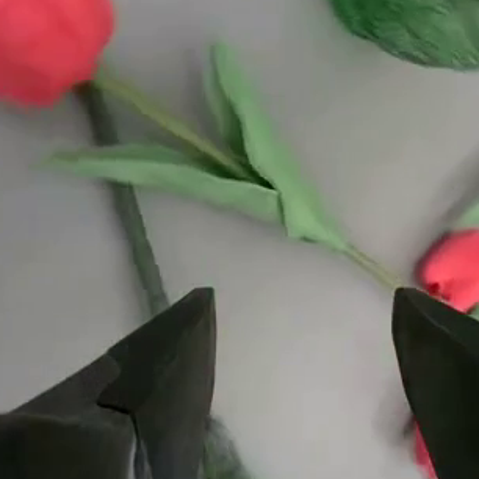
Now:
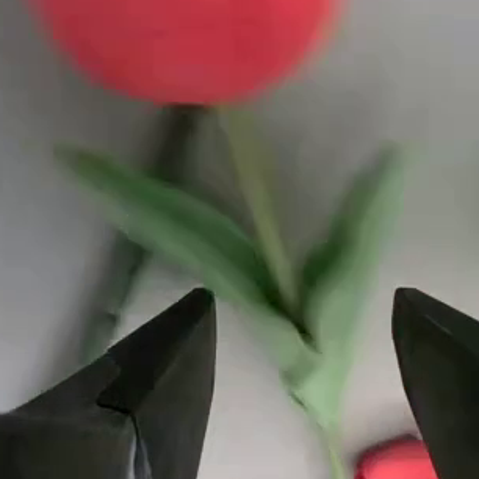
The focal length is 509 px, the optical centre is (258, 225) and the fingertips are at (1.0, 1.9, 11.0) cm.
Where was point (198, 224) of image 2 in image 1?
[149, 153]
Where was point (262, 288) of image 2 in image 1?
[216, 174]
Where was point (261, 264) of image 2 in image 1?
[205, 159]
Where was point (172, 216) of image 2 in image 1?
[128, 157]
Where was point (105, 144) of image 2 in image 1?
[63, 139]
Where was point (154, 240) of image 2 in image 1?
[127, 179]
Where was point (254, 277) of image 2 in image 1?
[205, 170]
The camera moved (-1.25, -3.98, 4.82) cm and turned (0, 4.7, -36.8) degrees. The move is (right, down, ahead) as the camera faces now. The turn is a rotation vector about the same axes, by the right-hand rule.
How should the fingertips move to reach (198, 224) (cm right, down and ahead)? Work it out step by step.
In image 1: (149, 153)
Lens distortion: small
Without the rotation = (149, 153) rotated by (0, -4.7, 36.8) degrees = (174, 87)
Disparity in y = 87 − 224 = -137 px
Pixels from centre = 87 − 225 = -138 px
Depth = (focal length × move down − pixels from centre × move ahead) ÷ disparity = (509 × (-3.98) − (-138) × 4.82) ÷ (-137) = (-2025.82 − (-665.16)) ÷ (-137) = -1360.66 ÷ (-137) = 9.9 cm
Right of the camera = (x − centre x) × depth ÷ focal length = (198 − 258) × 9.9 ÷ 509 = -1.2 cm
Down from the camera = (y − centre y) × depth ÷ focal length = (224 − 225) × 9.9 ÷ 509 = 0.0 cm
Offset = (right, down, depth) − fingertips = (-1.2, 0.0, 9.9) − (1.0, 1.9, 11.0) = (-2.2, -1.9, -1.1) cm
Between the fingers? no
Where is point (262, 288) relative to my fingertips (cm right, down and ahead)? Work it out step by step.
In image 1: (216, 174)
Lens distortion: small
Without the rotation = (216, 174) rotated by (0, -4.7, 36.8) degrees = (216, 146)
Disparity in y = 146 − 288 = -142 px
Pixels from centre = 146 − 225 = -79 px
Depth = (focal length × move down − pixels from centre × move ahead) ÷ disparity = (509 × (-3.98) − (-79) × 4.82) ÷ (-142) = (-2025.82 − (-380.78)) ÷ (-142) = -1645.04 ÷ (-142) = 11.6 cm
Right of the camera = (x − centre x) × depth ÷ focal length = (262 − 258) × 11.6 ÷ 509 = 0.1 cm
Down from the camera = (y − centre y) × depth ÷ focal length = (288 − 225) × 11.6 ÷ 509 = 1.4 cm
Offset = (right, down, depth) − fingertips = (0.1, 1.4, 11.6) − (1.0, 1.9, 11.0) = (-0.9, -0.5, 0.6) cm
Between the fingers? maybe
